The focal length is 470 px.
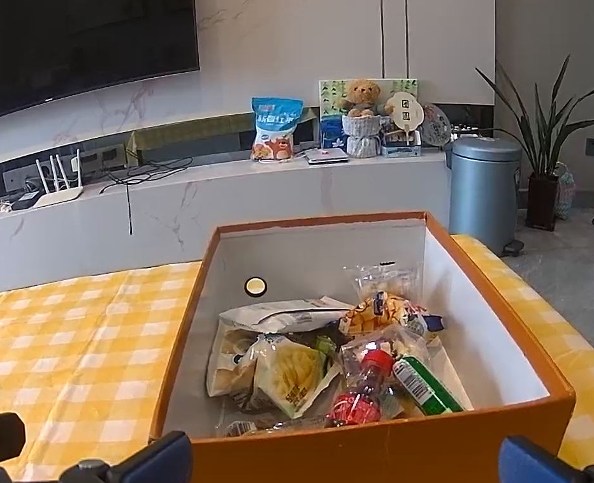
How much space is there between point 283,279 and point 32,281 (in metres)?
1.557

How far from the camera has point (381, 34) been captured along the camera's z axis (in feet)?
5.576

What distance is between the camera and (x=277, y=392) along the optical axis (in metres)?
0.323

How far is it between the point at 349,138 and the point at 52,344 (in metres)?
1.411

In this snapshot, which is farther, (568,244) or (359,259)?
(568,244)

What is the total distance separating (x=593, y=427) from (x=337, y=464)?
0.790 ft

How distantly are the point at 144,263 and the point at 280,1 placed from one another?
1076 millimetres

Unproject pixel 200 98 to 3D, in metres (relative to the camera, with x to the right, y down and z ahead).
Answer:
(-0.370, -0.549, 1.749)

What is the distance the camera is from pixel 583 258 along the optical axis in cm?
150.1

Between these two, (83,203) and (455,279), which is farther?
(83,203)

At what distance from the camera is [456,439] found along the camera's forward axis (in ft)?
0.658

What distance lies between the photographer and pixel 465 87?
1785 millimetres

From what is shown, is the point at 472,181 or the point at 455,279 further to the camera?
the point at 472,181

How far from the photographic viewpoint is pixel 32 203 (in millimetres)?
1637

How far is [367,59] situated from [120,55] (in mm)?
907

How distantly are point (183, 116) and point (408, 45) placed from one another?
89.1 centimetres

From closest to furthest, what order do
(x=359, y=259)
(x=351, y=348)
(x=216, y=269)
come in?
(x=351, y=348) → (x=216, y=269) → (x=359, y=259)

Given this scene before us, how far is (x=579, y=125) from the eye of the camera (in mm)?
1420

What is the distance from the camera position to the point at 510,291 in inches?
20.55

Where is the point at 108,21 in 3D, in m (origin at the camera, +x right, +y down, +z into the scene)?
(-0.692, -0.819, 1.519)

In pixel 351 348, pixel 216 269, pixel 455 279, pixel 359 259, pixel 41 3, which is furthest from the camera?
pixel 41 3

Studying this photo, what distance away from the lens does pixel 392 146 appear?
173.0cm

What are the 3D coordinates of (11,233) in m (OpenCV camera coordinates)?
(-1.081, -0.076, 1.590)
